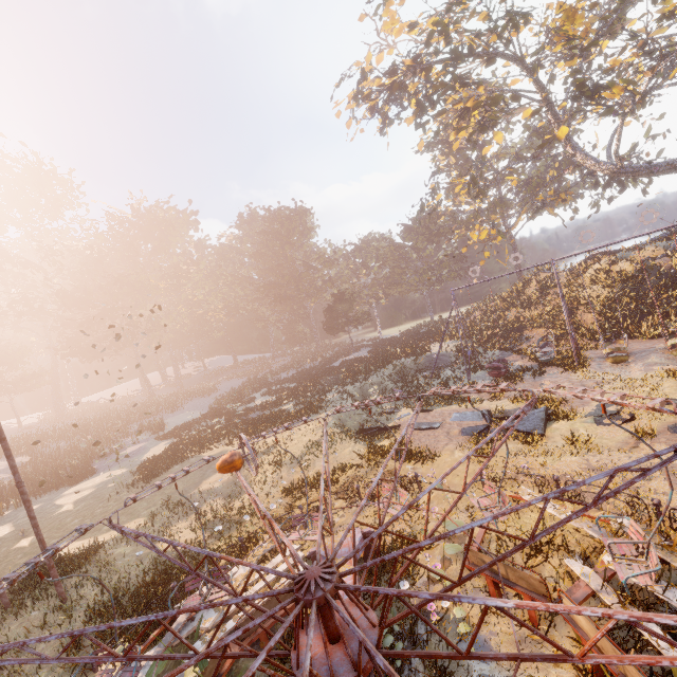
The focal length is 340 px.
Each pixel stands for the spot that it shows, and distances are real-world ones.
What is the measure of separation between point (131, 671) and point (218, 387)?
181 ft

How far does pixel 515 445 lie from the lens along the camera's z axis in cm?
1259

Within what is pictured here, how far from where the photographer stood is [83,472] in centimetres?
2553

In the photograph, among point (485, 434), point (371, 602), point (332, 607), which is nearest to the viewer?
point (332, 607)

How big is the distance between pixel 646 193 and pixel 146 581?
45.0m

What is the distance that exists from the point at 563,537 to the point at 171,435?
92.8 feet

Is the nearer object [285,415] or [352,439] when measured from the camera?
[352,439]

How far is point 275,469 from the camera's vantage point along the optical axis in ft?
51.7

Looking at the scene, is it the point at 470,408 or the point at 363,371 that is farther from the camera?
the point at 363,371

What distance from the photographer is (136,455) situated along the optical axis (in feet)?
85.5

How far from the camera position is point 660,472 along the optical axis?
880 centimetres

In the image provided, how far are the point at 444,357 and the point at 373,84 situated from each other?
70.9ft

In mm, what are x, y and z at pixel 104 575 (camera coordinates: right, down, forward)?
(-7565, 7668, 10930)

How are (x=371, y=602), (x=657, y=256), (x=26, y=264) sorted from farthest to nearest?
(x=26, y=264) → (x=657, y=256) → (x=371, y=602)

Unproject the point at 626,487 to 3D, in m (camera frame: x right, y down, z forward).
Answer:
(3.40, 1.75, 4.00)

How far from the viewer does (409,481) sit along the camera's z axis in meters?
11.9

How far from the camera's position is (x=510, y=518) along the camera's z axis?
346 inches

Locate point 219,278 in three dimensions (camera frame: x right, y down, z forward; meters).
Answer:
(-22.98, -11.54, 65.38)

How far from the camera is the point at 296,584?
4109 millimetres

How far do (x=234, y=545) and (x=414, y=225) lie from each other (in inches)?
2159

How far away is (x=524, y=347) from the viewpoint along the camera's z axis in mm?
25281

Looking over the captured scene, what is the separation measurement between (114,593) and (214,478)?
7.92m

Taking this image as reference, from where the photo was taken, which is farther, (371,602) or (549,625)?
(549,625)
